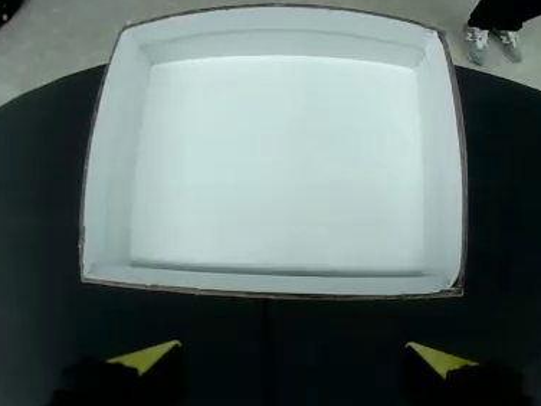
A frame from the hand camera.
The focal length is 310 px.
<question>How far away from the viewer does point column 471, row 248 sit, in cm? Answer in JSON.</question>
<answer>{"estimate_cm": 32.9}</answer>
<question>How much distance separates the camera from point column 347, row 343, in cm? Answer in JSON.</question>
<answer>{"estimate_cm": 32.9}</answer>
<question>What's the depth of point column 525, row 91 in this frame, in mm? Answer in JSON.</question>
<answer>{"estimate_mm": 345}</answer>
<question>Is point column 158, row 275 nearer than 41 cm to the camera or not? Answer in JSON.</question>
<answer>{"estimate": true}</answer>
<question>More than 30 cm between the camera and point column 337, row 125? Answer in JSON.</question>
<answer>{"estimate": true}</answer>
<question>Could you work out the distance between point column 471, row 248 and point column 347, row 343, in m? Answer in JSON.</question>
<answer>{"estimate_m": 0.204}</answer>
